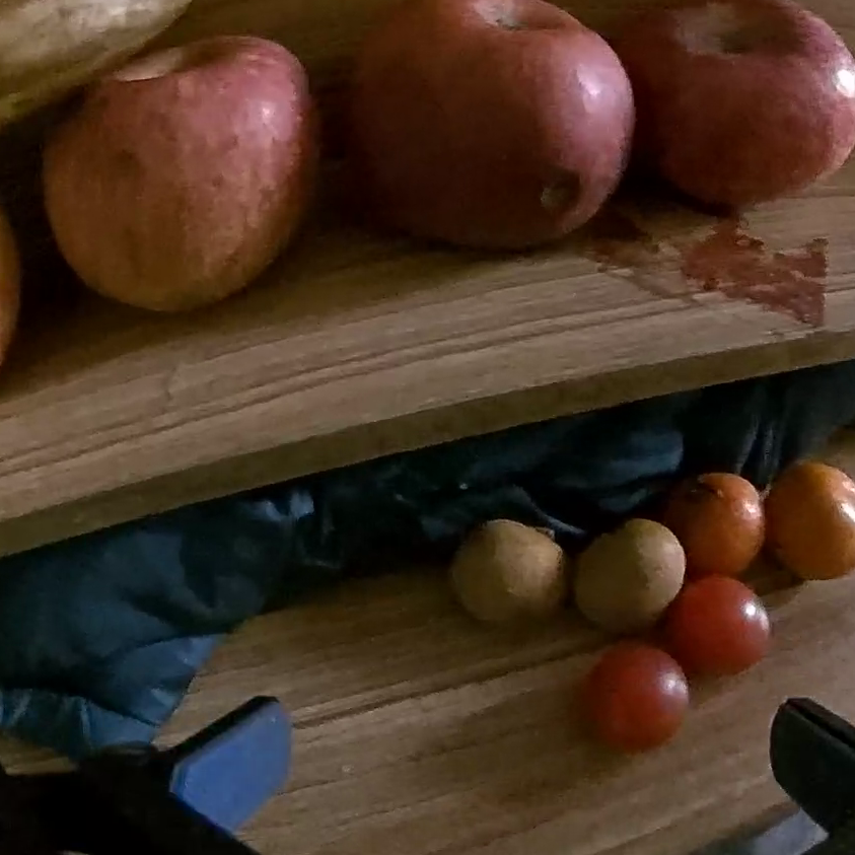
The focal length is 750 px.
Q: For someone being photographed and looking back at this camera, is the small orange at x=820, y=516 on their left or right?
A: left
Q: Suppose the image were accidentally flipped left-to-right. On which side of centre would the small orange at x=820, y=516 then be, left or right?
A: left
